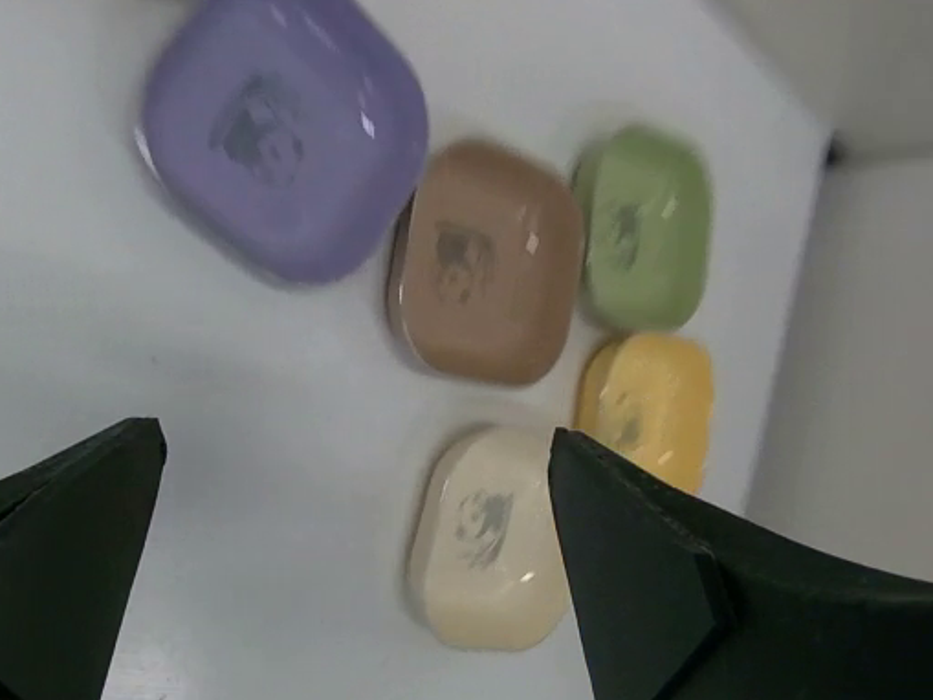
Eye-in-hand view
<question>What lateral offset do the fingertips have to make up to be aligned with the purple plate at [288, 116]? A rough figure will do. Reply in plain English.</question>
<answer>The horizontal offset in the image from the tool tip to the purple plate at [288, 116] is 5 centimetres to the left.</answer>
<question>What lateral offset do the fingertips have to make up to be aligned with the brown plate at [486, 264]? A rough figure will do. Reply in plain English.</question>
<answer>The horizontal offset in the image from the tool tip to the brown plate at [486, 264] is 7 centimetres to the right.</answer>
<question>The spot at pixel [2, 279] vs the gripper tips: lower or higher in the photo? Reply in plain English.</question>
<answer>In the photo, the spot at pixel [2, 279] appears higher than the gripper tips.</answer>
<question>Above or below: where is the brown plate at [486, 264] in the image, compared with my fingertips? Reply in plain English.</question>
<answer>The brown plate at [486, 264] appears above the fingertips in the image.</answer>
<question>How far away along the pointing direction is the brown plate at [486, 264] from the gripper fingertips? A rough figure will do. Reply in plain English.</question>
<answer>In the gripper's forward direction, the gap from the tips to the brown plate at [486, 264] measures 27 centimetres.</answer>
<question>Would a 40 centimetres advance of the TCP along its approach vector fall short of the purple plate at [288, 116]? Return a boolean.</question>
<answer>False</answer>
